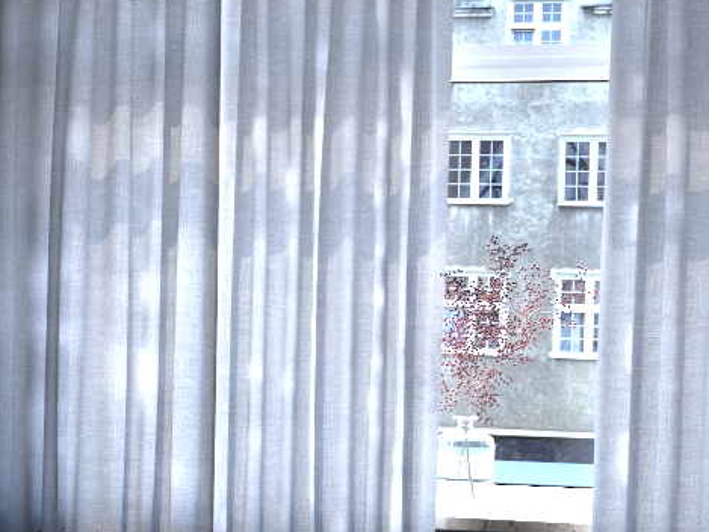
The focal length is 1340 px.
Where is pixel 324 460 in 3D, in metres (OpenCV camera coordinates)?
(-0.09, 0.55, 3.80)

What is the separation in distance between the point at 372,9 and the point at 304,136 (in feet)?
1.30

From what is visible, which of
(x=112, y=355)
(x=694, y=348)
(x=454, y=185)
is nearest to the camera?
(x=694, y=348)

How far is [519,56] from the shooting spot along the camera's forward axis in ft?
13.8

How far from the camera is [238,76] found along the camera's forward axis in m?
3.93

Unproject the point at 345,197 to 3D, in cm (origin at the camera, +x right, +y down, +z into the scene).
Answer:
(-3, -20, 389)

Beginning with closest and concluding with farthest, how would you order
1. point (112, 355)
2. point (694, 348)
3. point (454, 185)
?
point (694, 348), point (112, 355), point (454, 185)

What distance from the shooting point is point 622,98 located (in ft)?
12.5

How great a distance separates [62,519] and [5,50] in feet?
4.68

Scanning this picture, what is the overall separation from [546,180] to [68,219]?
146cm

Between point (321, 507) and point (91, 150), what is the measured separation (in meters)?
1.25

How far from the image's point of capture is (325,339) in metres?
3.82

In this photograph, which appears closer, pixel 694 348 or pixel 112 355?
pixel 694 348

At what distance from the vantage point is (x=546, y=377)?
13.7 ft

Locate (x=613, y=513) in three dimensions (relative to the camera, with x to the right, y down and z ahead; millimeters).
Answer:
(716, 687, 3748)

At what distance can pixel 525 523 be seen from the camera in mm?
3898

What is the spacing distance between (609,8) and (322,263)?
1215 millimetres

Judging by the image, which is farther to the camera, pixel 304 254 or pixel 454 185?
pixel 454 185

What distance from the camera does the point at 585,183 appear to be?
13.8 feet

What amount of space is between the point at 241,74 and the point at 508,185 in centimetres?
92

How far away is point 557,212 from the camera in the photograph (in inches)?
166

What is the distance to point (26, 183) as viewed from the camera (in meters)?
3.97
